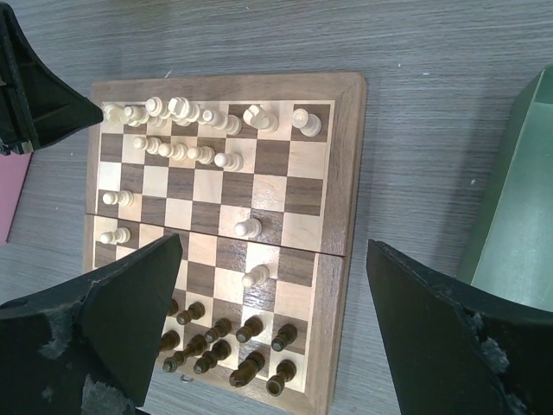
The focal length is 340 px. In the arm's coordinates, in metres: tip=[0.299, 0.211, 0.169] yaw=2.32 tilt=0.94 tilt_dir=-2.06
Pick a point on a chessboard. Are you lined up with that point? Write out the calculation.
Chessboard: at (295, 183)
Spot straight below the gripper: (338, 230)
Offset right in the image ≈ -0.037 m
Offset up in the image ≈ 0.037 m
Image right, in the arm's axes = (cos(yaw), sin(yaw)) = (cos(2.32), sin(2.32)) = (-0.681, 0.732)
Image up, in the arm's axes = (-sin(yaw), cos(yaw)) = (-0.732, -0.681)
Move = offset right × image right + offset up × image up = -0.037 × (-0.681, 0.732) + 0.037 × (-0.732, -0.681) = (-0.002, -0.052) m
Target = tip + move = (0.299, 0.211) + (-0.002, -0.052) = (0.297, 0.159) m
Length of the move = √((-0.002)² + (-0.052)²) = 0.052 m
Lined up (within 0.02 m)? 0.052 ≥ 0.02, so no
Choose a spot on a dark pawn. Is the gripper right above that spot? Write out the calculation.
Dark pawn: at (221, 349)
Spot straight below the gripper: (338, 230)
Offset right in the image ≈ -0.101 m
Offset up in the image ≈ -0.109 m
Image right, in the arm's axes = (cos(yaw), sin(yaw)) = (cos(2.32), sin(2.32)) = (-0.681, 0.732)
Image up, in the arm's axes = (-sin(yaw), cos(yaw)) = (-0.732, -0.681)
Move = offset right × image right + offset up × image up = -0.101 × (-0.681, 0.732) + (-0.109) × (-0.732, -0.681) = (0.149, 0.000) m
Target = tip + move = (0.299, 0.211) + (0.149, 0.000) = (0.448, 0.211) m
Length of the move = √(0.149² + 0.000²) = 0.149 m
Lined up (within 0.02 m)? 0.149 ≥ 0.02, so no
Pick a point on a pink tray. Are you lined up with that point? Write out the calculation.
Pink tray: at (14, 166)
Spot straight below the gripper: (338, 230)
Offset right in the image ≈ -0.411 m
Offset up in the image ≈ 0.064 m
Image right, in the arm's axes = (cos(yaw), sin(yaw)) = (cos(2.32), sin(2.32)) = (-0.681, 0.732)
Image up, in the arm's axes = (-sin(yaw), cos(yaw)) = (-0.732, -0.681)
Move = offset right × image right + offset up × image up = -0.411 × (-0.681, 0.732) + 0.064 × (-0.732, -0.681) = (0.233, -0.344) m
Target = tip + move = (0.299, 0.211) + (0.233, -0.344) = (0.532, -0.133) m
Length of the move = √(0.233² + (-0.344)²) = 0.415 m
Lined up (within 0.02 m)? 0.415 ≥ 0.02, so no
